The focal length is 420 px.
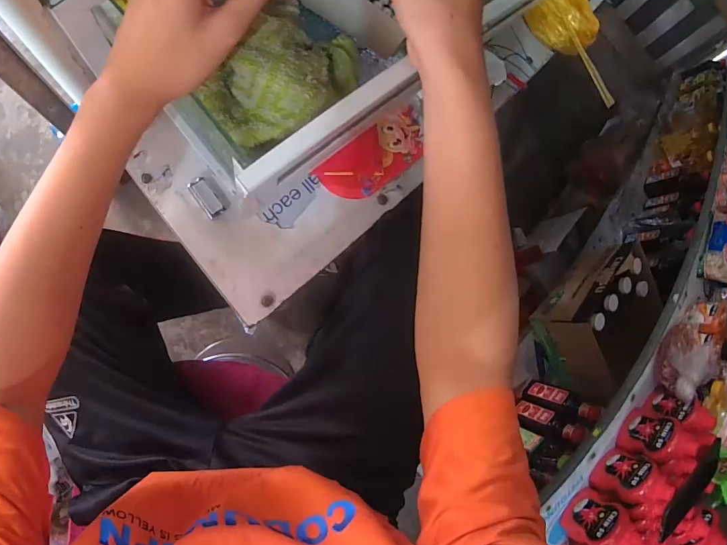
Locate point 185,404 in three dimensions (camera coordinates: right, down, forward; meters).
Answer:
(-0.211, 0.169, 0.462)

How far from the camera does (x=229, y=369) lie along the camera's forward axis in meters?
0.534

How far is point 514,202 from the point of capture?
1392mm

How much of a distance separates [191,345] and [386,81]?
3.803ft

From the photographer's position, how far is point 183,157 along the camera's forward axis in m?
0.370

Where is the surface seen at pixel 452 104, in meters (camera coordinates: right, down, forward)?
(0.059, -0.099, 0.235)

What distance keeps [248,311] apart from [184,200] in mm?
123

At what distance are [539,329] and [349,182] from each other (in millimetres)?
730

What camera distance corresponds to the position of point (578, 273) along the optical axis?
915mm

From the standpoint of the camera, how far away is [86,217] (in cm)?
20.7

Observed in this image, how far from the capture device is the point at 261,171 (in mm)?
237

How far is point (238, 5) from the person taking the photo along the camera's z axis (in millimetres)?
195

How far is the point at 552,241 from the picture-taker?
1182 millimetres

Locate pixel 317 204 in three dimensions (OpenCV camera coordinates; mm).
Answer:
(-45, -66, 400)

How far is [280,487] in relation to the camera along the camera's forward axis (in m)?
0.310

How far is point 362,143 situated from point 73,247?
0.296m

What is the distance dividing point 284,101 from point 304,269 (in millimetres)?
175
